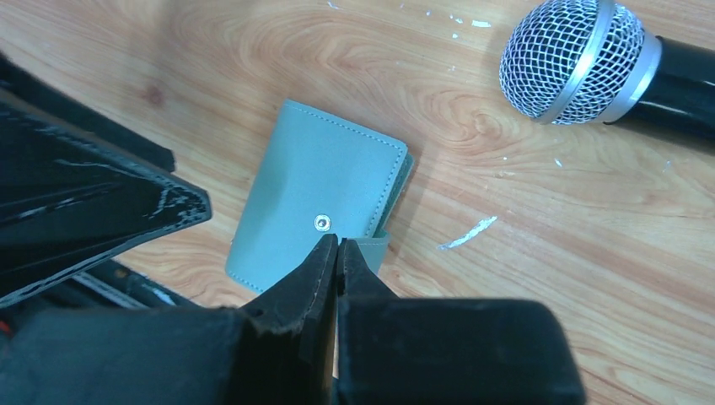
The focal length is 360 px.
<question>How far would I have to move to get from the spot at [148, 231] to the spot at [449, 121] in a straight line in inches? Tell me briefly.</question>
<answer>Straight line: 5.8 inches.</answer>
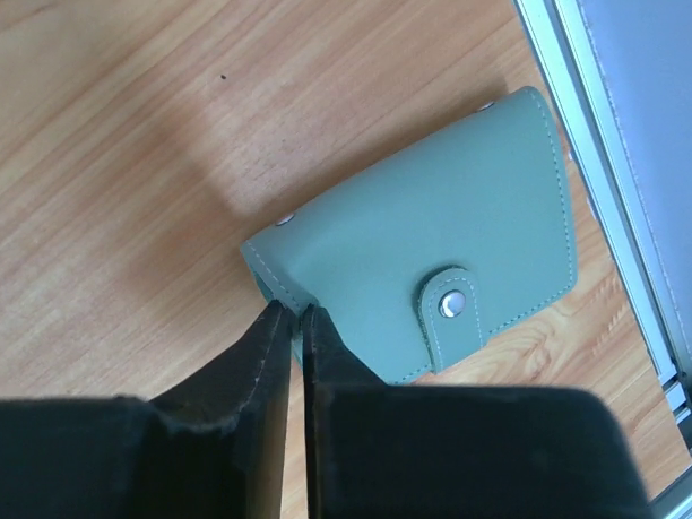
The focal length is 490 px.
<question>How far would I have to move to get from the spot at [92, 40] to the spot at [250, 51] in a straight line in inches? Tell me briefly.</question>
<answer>Straight line: 1.6 inches.</answer>
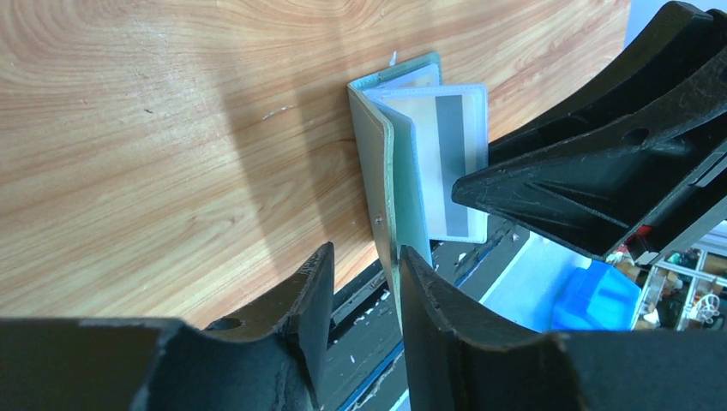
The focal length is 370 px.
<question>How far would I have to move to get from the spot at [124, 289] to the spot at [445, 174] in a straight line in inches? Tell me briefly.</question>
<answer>Straight line: 5.9 inches.</answer>
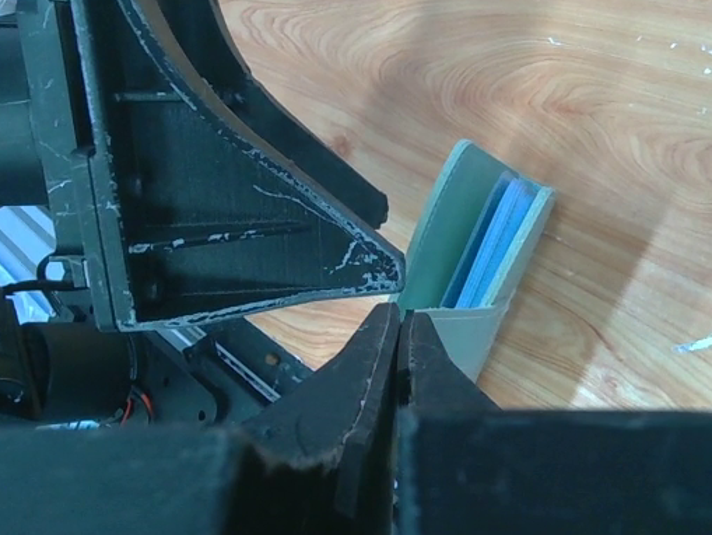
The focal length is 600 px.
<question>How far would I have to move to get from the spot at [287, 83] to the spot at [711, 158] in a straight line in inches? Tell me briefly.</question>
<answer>Straight line: 9.5 inches.</answer>
